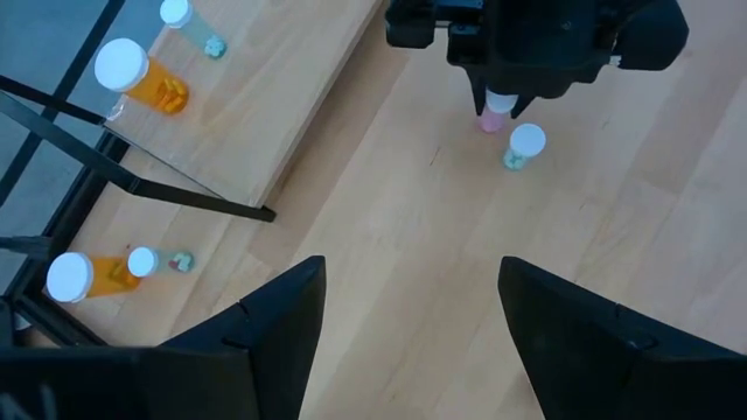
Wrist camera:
The estimated width of the orange bottle at x=131, y=74 is 1.5 in.
Relative to the camera, the pink bottle at x=498, y=103 sits at a depth of 11.9 in.
